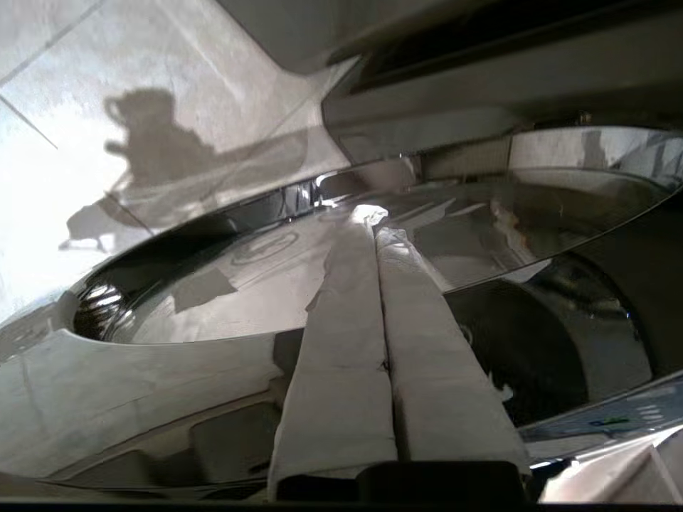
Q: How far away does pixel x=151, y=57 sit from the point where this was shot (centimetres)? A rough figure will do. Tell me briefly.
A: The depth is 82 centimetres.
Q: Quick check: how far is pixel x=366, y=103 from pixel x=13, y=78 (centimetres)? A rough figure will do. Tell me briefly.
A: Somewhere around 57 centimetres.
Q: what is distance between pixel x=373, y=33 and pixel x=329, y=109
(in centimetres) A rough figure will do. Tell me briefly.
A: I get 28 centimetres.
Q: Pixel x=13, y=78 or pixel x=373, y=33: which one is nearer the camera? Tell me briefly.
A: I'd say pixel x=373, y=33.
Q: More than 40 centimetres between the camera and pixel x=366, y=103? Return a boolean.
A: true
